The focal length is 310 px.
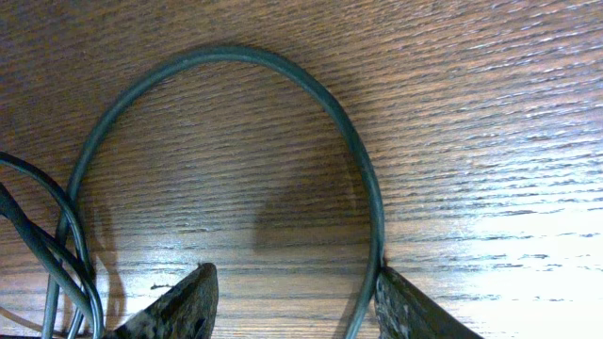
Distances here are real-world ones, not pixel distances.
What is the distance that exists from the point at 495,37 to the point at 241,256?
97 millimetres

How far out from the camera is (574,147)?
74mm

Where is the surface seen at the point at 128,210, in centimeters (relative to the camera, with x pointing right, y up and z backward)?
(-6.3, -1.6, -11.3)

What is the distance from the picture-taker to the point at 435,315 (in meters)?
0.063

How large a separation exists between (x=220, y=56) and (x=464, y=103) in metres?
0.067

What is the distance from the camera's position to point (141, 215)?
0.368 feet

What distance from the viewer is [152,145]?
0.103m

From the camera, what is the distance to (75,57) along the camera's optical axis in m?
0.100

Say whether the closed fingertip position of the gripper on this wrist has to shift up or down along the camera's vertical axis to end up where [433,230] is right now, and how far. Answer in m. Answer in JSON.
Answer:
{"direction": "up", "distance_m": 0.017}

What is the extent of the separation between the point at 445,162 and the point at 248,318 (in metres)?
0.089

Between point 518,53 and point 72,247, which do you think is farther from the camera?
point 72,247

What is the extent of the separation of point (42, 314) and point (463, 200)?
7.34 inches

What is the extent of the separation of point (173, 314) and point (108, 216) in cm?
7.1

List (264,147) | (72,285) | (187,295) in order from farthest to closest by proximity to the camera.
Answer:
1. (72,285)
2. (264,147)
3. (187,295)

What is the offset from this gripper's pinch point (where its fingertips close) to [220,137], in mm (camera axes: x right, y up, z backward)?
(-24, 44, -1)

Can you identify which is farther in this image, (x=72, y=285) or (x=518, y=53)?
(x=72, y=285)

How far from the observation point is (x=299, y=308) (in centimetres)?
10.8

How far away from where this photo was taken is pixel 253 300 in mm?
111

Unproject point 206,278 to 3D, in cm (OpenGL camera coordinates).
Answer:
(-2.5, -3.0, -8.4)

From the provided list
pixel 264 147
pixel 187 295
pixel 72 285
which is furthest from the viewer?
pixel 72 285

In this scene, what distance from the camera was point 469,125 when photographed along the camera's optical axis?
0.257ft

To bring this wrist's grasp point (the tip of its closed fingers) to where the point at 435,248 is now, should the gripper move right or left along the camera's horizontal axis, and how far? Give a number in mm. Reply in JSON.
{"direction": "right", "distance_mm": 41}

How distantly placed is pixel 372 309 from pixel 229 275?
2.01 inches

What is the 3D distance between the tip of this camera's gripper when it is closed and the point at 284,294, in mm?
16

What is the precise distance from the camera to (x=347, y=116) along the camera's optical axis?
84mm

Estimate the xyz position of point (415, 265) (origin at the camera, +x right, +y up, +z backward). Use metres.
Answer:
(0.036, -0.029, -0.093)
